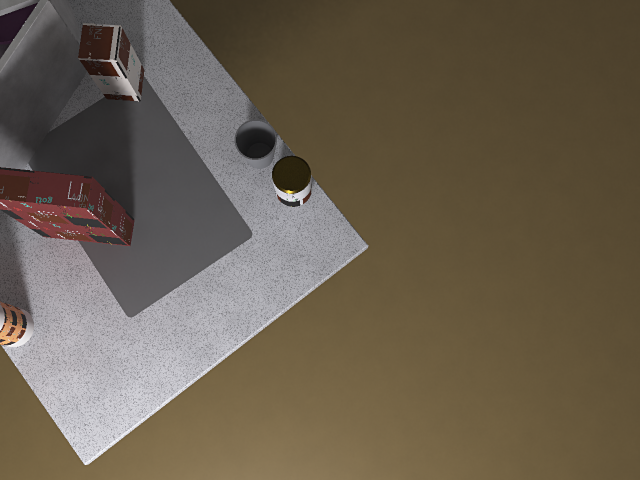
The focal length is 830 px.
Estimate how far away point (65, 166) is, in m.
1.672
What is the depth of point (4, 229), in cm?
164.6
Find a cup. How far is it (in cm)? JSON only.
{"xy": [256, 143], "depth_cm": 167.5}
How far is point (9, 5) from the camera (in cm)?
144.4
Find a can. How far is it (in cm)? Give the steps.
Location: (292, 181)
Endpoints: (273, 181), (311, 181)
Apparent size = 311 - 273 = 38 px
Physical size ~ 7.1 cm
Distance from the camera = focal length * physical size / apparent size = 830 * 7.1 / 38 = 155.1 cm
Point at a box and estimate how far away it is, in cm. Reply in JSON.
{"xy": [64, 206], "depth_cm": 133.9}
